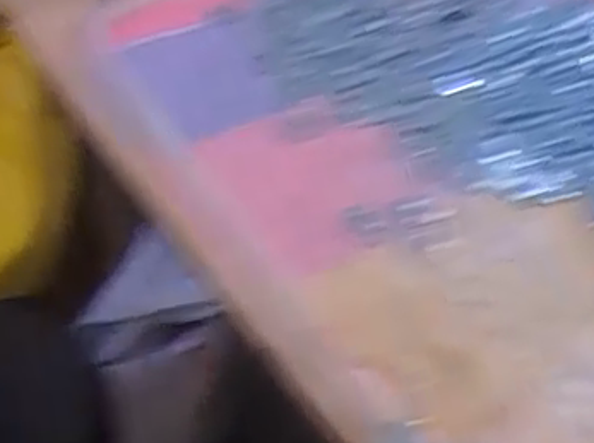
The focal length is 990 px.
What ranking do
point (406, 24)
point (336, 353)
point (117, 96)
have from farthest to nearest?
1. point (406, 24)
2. point (117, 96)
3. point (336, 353)

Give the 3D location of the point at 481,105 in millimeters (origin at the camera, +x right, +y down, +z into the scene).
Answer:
(106, -67, 583)

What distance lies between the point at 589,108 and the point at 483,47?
7.4cm

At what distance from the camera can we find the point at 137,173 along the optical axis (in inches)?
20.72

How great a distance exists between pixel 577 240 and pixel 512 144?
6.6 cm

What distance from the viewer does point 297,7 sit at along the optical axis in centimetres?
62.2

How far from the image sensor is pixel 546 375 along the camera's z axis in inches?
19.18

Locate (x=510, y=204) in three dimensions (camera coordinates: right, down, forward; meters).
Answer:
(0.118, -0.010, 0.560)

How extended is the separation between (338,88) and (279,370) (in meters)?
0.183

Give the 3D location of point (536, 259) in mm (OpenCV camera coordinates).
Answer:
(126, 20, 538)

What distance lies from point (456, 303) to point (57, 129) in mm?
287

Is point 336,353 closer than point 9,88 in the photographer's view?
Yes

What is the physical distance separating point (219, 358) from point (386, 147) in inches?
9.57

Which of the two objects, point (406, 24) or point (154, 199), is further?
point (406, 24)

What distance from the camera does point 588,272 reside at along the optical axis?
0.539 metres

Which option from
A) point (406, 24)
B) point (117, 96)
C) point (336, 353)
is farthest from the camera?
point (406, 24)

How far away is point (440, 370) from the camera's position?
0.474 m

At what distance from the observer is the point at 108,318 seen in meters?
0.667

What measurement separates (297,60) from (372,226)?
5.05 inches

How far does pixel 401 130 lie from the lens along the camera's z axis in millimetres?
568

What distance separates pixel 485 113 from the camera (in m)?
0.580

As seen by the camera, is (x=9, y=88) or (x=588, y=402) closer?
(x=588, y=402)

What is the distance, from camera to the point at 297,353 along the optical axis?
0.474 meters
